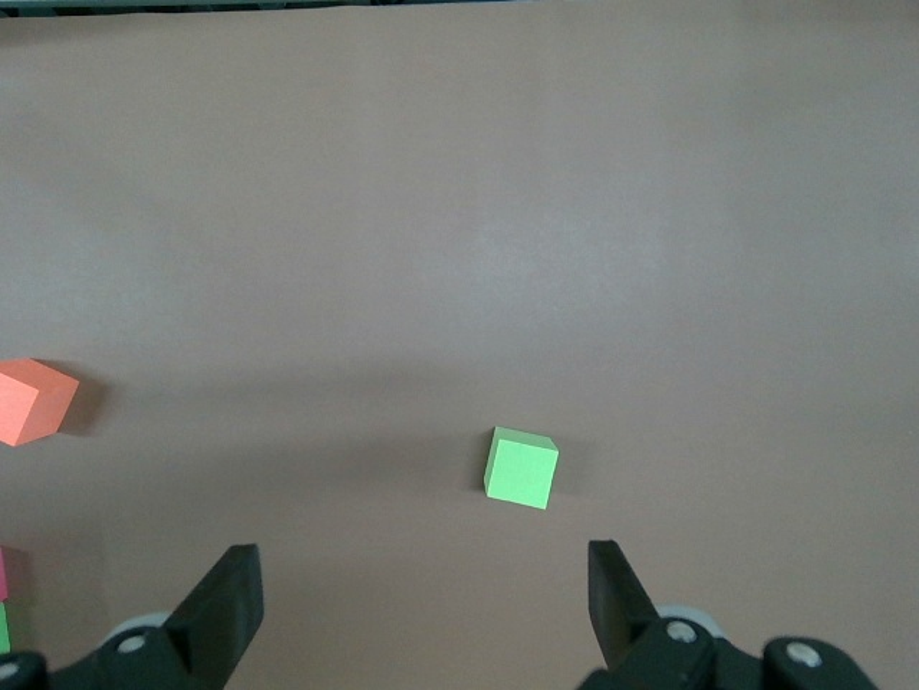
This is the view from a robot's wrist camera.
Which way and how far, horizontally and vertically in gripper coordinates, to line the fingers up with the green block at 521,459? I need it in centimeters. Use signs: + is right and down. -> [+7.2, +9.3]
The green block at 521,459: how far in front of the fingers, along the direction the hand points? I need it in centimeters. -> 37.0
